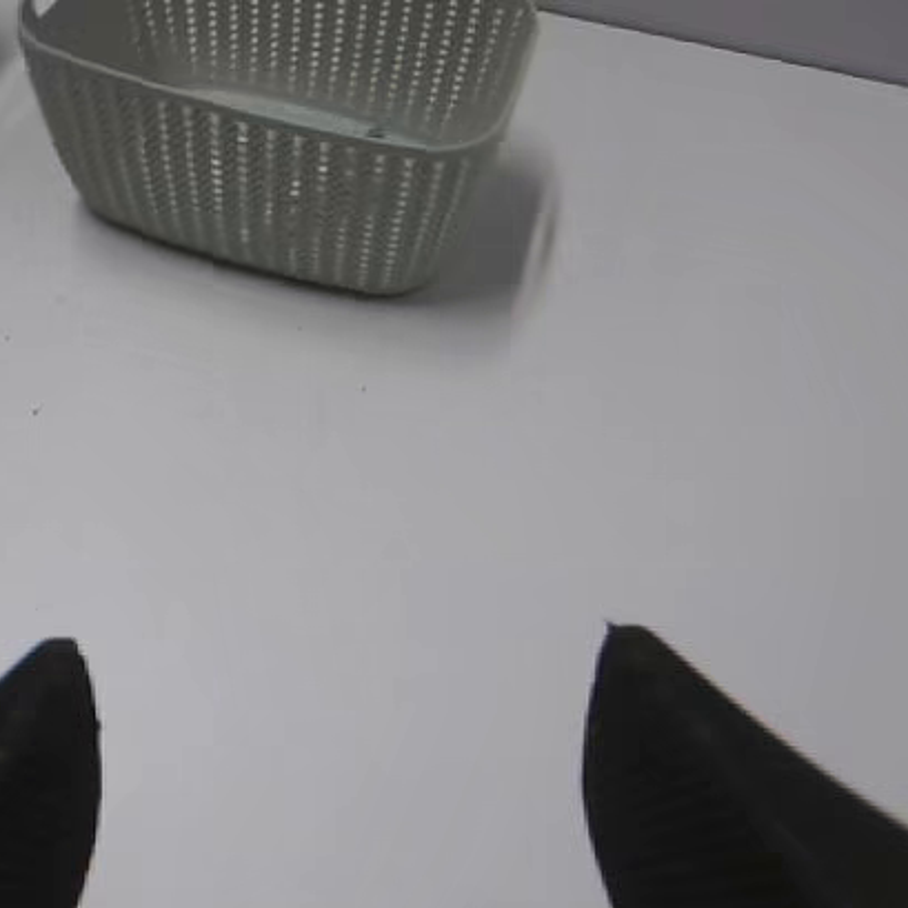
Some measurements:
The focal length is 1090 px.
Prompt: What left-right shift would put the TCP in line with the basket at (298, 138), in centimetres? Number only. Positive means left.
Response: 1.3

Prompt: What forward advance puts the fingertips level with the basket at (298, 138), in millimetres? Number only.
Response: 333

